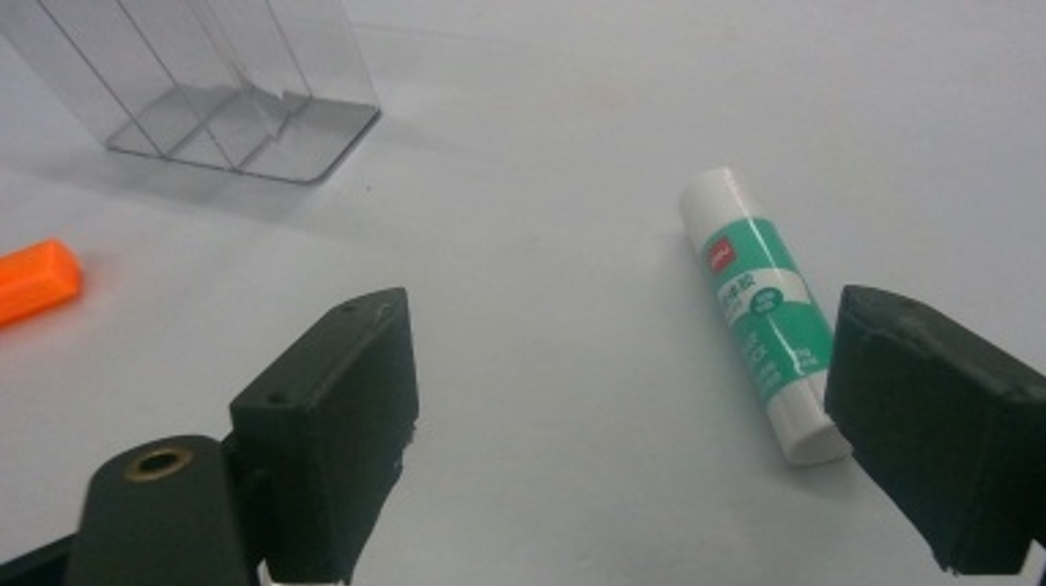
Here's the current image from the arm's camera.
If a cloth is pulled across the picture starting from the left edge, which gets covered first: the glue stick at (779, 329) or the orange marker at (36, 266)? Format: JSON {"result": "the orange marker"}
With left and right reversed by mistake, which of the orange marker at (36, 266) or the glue stick at (779, 329) would be picked as 'the one on the right'? Format: JSON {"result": "the orange marker"}
